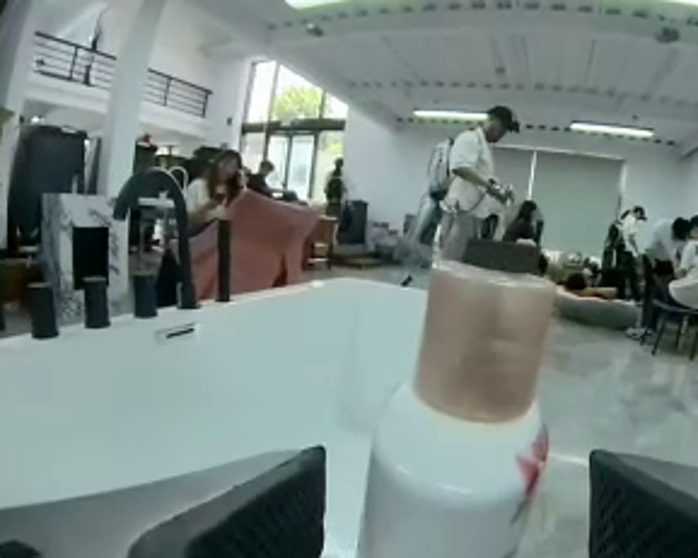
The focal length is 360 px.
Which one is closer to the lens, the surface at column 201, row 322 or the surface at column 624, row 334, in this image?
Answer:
The surface at column 201, row 322 is in front.
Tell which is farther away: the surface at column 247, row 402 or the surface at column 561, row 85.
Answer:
The surface at column 561, row 85, by depth.
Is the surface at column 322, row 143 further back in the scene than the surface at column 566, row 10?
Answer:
yes
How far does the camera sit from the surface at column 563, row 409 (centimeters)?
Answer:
The surface at column 563, row 409 sits about 153cm away.
